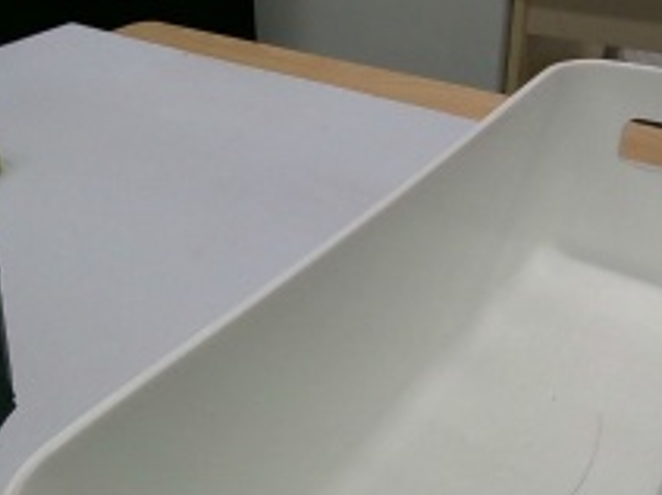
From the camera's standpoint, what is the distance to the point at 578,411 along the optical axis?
0.255 metres

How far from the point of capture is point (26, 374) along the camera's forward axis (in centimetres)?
27.8

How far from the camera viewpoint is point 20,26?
1286 mm

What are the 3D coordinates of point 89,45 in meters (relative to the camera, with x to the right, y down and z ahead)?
(-0.241, -0.202, 0.655)

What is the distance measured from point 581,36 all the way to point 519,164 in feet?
4.391

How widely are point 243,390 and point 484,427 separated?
112mm

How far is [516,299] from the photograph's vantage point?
0.307 meters

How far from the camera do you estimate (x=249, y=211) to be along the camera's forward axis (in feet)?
1.250

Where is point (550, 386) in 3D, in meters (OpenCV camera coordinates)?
(0.082, 0.052, 0.265)

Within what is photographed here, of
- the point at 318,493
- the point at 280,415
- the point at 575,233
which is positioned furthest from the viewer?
the point at 575,233

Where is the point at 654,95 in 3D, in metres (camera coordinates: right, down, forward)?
(0.127, -0.060, 0.277)

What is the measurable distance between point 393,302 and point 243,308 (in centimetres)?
7.5

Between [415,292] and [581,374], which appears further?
[581,374]

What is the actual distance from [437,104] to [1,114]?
344 mm

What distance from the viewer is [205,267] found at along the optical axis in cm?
33.7

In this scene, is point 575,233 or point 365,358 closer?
point 365,358

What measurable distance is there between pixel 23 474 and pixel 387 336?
5.18 inches

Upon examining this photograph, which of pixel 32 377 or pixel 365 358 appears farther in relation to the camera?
pixel 32 377

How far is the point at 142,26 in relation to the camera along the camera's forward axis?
0.749m

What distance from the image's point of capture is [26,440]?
9.84 inches

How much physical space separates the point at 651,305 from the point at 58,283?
0.273 m

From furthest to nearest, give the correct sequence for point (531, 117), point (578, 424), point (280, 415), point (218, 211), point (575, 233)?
point (218, 211) > point (575, 233) > point (531, 117) > point (578, 424) > point (280, 415)

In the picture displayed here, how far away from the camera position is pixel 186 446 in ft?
0.530
